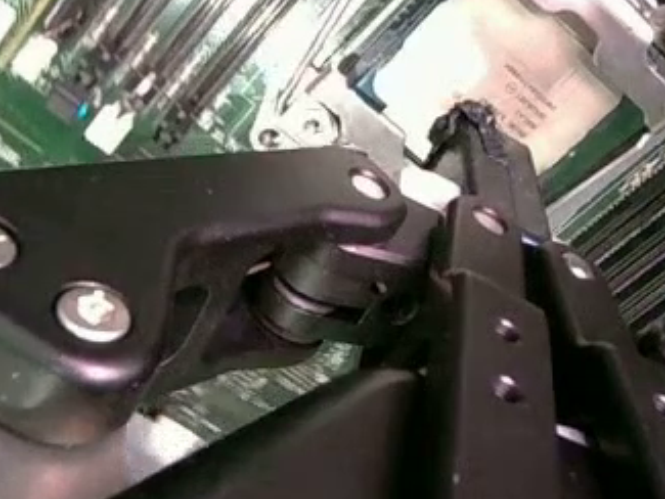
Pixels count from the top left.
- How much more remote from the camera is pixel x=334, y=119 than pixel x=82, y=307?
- 0.108 m.
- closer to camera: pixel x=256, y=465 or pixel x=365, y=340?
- Pixel x=256, y=465.
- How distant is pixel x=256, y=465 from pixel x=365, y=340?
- 0.046 m.
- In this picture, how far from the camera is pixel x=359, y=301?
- 0.115 m.
